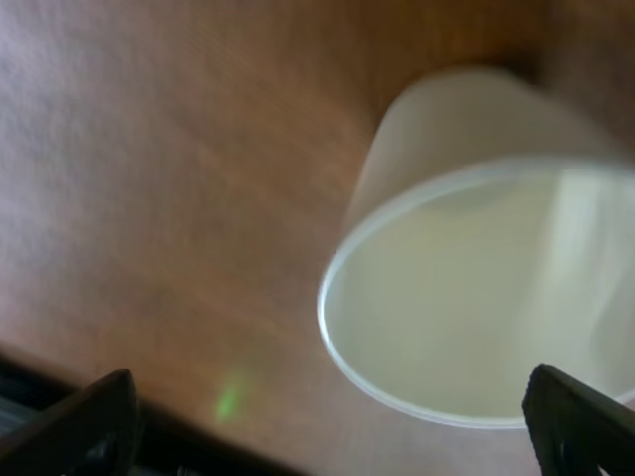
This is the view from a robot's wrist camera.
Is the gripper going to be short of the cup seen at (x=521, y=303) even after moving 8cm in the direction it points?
no
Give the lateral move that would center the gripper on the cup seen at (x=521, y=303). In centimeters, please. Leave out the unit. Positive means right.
5.5
